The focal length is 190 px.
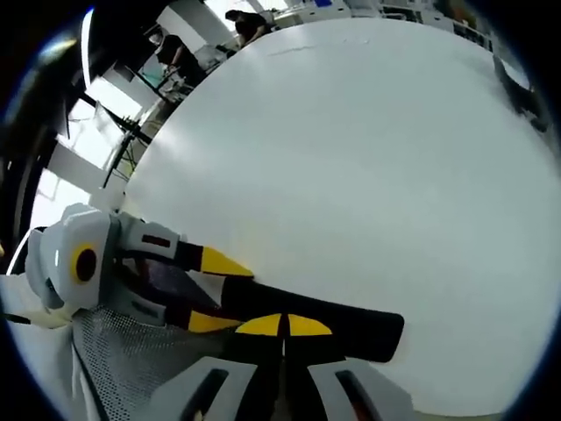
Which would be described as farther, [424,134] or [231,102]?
[231,102]

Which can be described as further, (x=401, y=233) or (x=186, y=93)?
(x=186, y=93)

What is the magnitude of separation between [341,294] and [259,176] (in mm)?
151

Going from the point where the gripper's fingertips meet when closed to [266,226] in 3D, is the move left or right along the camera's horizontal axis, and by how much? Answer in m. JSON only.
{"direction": "left", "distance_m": 0.027}

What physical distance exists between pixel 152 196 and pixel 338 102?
16.27 inches

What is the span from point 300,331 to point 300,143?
189 millimetres

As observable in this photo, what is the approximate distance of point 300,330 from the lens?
8.2cm

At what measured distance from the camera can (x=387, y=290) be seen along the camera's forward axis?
0.115 metres

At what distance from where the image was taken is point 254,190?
203mm

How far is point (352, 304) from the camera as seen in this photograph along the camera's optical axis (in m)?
0.124

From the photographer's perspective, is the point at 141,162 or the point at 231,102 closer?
the point at 231,102

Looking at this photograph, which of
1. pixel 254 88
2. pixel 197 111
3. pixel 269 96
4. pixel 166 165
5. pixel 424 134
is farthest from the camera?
pixel 197 111

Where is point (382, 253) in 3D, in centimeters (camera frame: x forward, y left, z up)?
(12.6, -7.7, -2.1)

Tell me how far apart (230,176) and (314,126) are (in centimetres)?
12.4

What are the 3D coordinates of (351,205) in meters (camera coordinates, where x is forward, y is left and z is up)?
(0.150, -0.059, 0.017)

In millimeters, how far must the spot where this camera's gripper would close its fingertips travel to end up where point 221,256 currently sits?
69

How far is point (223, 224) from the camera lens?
0.681ft

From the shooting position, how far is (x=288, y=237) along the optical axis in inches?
6.53

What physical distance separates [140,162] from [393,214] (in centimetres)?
82.6

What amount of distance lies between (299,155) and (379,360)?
0.677 ft

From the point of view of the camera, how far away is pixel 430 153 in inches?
5.02

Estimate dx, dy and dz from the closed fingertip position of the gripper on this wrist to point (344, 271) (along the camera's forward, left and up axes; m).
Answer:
(0.007, -0.037, 0.020)

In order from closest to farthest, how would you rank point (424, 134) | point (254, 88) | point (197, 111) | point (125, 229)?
point (125, 229) → point (424, 134) → point (254, 88) → point (197, 111)

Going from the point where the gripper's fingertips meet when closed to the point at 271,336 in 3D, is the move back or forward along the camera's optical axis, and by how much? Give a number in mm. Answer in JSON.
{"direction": "back", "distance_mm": 53}

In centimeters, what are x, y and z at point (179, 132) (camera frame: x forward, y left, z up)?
(42.1, 29.4, 26.4)

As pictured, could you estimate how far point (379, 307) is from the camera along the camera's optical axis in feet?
0.374

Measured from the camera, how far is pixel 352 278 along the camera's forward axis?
130 mm
